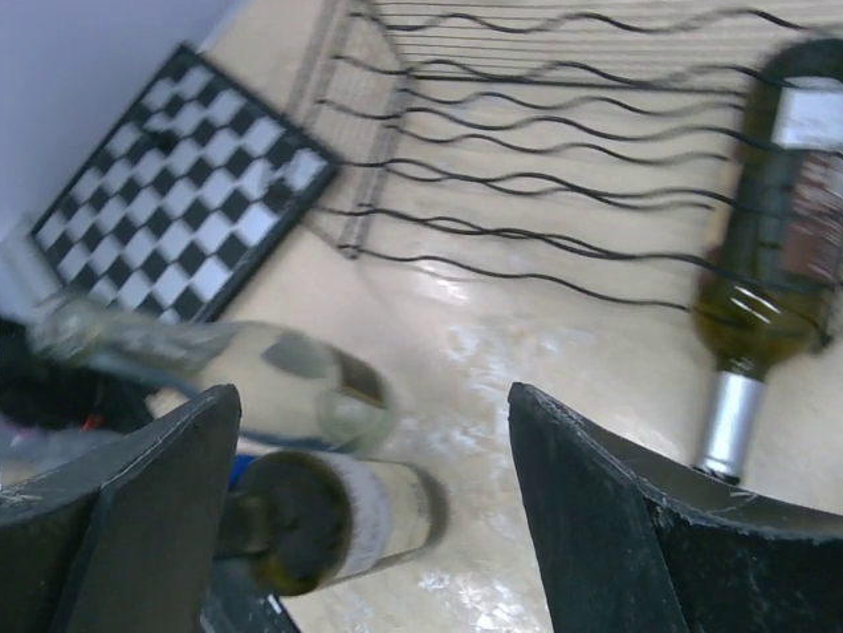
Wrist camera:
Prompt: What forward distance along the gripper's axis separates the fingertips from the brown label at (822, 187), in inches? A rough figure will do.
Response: Approximately 8 inches.

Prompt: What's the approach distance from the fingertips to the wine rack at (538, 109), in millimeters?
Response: I'd say 405 millimeters.

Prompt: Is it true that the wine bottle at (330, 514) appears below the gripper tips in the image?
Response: Yes.

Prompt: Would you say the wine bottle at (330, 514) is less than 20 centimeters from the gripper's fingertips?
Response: yes

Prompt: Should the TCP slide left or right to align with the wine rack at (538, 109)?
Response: That's right.

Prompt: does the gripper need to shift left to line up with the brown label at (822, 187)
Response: no

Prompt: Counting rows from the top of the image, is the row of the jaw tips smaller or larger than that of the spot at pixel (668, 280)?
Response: The row number is larger for the jaw tips.

